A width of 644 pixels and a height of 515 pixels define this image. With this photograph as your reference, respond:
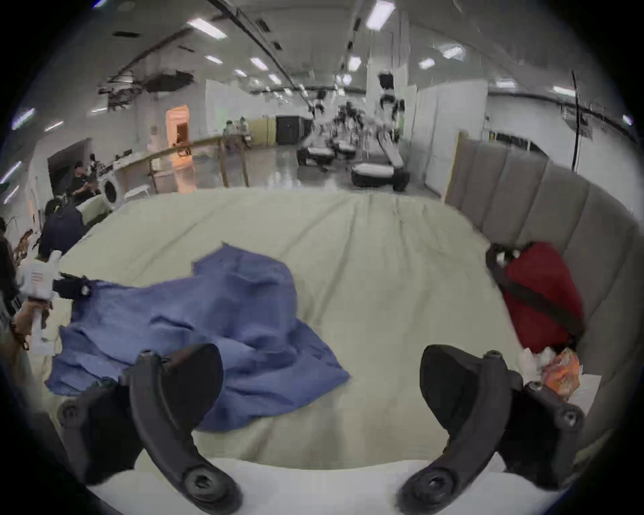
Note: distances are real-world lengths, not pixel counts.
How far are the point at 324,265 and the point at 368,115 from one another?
1.986 meters

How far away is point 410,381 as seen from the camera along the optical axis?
0.641ft

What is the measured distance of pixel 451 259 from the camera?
406 mm

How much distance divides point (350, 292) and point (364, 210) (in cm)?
37.8

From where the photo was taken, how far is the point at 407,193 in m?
2.343

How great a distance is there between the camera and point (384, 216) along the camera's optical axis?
0.586 m

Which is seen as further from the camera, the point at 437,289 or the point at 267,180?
the point at 267,180

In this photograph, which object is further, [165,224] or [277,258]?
[165,224]

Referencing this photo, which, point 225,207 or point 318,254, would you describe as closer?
point 318,254

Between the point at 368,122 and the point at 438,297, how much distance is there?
6.726 ft

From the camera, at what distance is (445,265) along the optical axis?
1.267ft

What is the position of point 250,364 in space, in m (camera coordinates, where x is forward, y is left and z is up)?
(0.195, 0.087, -0.129)

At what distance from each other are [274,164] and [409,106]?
125.19 inches

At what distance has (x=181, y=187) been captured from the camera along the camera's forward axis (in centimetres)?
298.2

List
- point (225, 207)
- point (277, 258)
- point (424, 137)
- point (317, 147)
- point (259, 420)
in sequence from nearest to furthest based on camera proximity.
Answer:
point (259, 420)
point (277, 258)
point (225, 207)
point (424, 137)
point (317, 147)

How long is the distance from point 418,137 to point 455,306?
3.543 m

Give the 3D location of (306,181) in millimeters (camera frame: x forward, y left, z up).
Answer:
(2613, 225, 1105)

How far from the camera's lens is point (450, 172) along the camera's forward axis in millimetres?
704

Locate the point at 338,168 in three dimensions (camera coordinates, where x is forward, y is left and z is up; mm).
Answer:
(3331, -308, 1677)

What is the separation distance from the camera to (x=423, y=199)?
76.9 centimetres

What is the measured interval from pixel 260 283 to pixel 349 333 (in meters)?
0.156

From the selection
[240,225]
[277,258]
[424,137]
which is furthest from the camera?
[424,137]

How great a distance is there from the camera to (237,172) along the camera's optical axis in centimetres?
349.4
